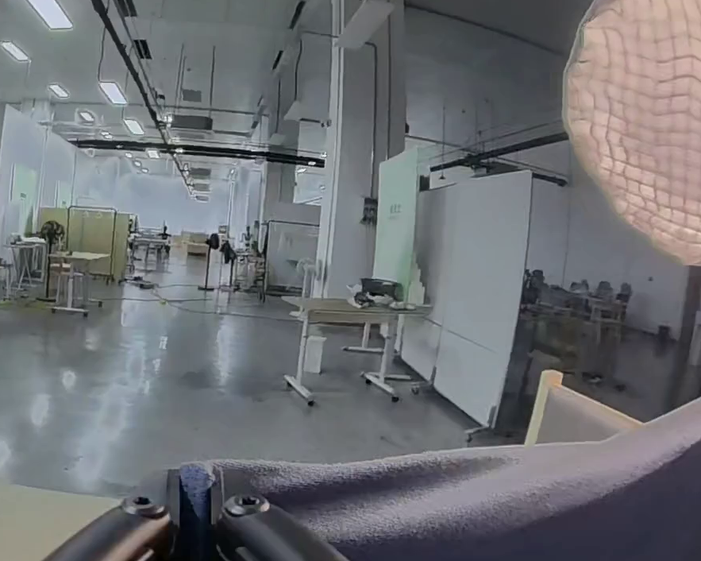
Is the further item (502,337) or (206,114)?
(206,114)

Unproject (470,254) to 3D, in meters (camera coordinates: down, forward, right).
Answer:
(-0.199, 3.616, 0.969)

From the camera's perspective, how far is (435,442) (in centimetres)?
291.5

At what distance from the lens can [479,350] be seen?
3.363 metres

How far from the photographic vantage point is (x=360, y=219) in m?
6.458

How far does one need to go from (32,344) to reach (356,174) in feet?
15.623

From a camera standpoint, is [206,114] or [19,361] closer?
[19,361]

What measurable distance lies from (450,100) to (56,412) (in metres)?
7.348

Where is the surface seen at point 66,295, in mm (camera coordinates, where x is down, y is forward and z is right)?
(204, 5075, -3670)

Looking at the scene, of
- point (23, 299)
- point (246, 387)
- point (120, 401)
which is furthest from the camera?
point (23, 299)

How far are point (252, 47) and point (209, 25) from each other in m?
0.879

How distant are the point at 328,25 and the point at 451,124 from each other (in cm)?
259.2

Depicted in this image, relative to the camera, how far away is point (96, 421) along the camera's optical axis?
2.319 m

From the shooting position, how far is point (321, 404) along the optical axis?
3341 millimetres

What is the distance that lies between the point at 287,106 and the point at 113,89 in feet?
9.702

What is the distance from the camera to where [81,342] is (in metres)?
3.805

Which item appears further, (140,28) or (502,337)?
(140,28)

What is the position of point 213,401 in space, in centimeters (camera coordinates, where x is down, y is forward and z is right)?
(88.0, 306.9, -94.6)

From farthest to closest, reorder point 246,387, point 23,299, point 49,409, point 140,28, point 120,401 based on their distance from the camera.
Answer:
1. point 140,28
2. point 23,299
3. point 246,387
4. point 120,401
5. point 49,409

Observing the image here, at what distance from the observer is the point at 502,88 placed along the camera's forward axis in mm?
7720

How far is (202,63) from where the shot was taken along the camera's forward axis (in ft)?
23.421

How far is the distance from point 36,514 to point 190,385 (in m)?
2.538

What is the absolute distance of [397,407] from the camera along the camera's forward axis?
351.9 cm
